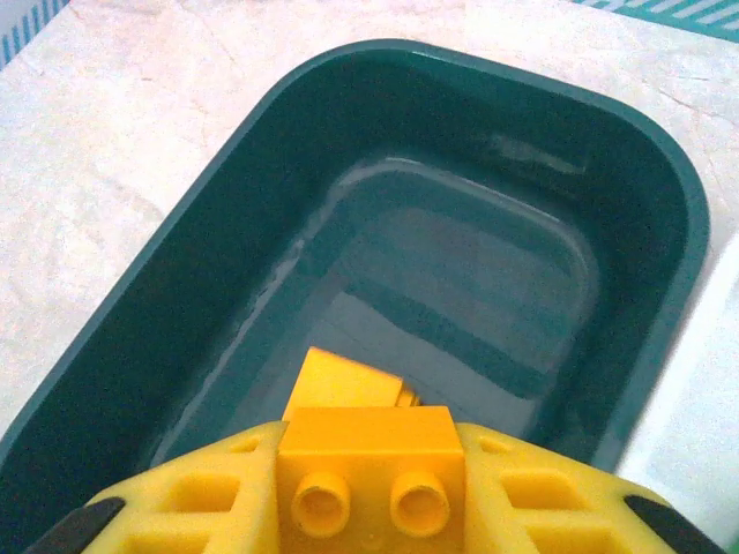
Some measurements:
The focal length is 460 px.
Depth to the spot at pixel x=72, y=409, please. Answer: 0.165 m.
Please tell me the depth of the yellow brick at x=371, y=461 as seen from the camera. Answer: 0.072 m.
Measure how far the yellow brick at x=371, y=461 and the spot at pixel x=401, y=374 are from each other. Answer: 0.125 m.
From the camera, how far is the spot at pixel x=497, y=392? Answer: 0.185 m.
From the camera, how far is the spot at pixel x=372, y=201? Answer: 0.228 m.
